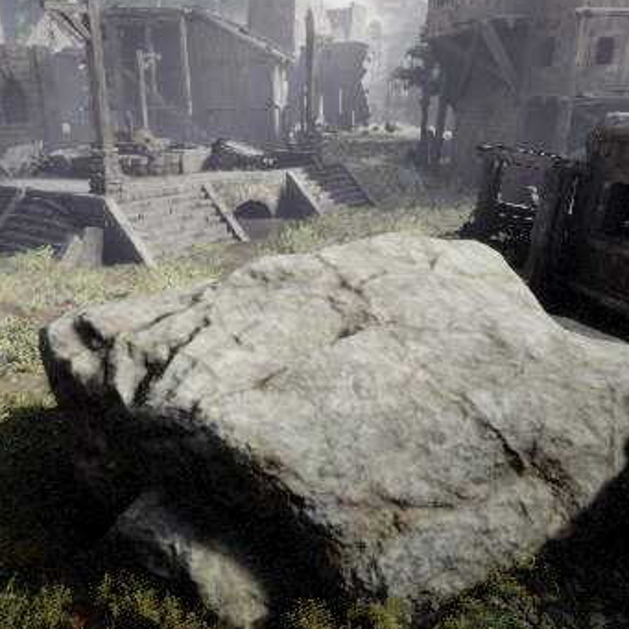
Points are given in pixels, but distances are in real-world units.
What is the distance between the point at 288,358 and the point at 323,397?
25.4 inches

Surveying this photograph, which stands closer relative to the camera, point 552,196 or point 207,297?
point 207,297

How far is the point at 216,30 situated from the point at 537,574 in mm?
39542

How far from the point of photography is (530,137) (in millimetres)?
25493

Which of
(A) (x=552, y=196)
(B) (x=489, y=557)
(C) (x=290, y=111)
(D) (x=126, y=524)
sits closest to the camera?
(D) (x=126, y=524)

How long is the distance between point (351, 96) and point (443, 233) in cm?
3618

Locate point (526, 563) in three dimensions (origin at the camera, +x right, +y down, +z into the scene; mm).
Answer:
(1785, 2136, 5210)

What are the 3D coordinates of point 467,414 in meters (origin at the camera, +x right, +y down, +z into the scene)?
(1.38, 0.93, 5.61)

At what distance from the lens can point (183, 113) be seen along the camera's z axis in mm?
37792

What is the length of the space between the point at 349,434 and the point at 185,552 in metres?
1.66

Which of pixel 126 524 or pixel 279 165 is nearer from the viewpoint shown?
pixel 126 524

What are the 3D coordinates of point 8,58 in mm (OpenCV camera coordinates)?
(-20090, -16755, 37159)

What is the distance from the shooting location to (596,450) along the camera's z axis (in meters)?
5.85

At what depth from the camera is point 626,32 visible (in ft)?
75.4

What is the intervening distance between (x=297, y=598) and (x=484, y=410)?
239cm

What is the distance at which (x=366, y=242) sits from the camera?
740cm

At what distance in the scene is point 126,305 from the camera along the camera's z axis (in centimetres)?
584

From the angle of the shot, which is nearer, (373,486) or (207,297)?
(373,486)

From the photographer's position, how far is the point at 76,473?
5.52 meters

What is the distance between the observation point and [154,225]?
1587 centimetres

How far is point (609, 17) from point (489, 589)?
77.2ft

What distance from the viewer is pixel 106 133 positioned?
15.7 m

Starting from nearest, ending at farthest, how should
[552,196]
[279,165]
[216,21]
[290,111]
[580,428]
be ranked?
1. [580,428]
2. [552,196]
3. [279,165]
4. [216,21]
5. [290,111]
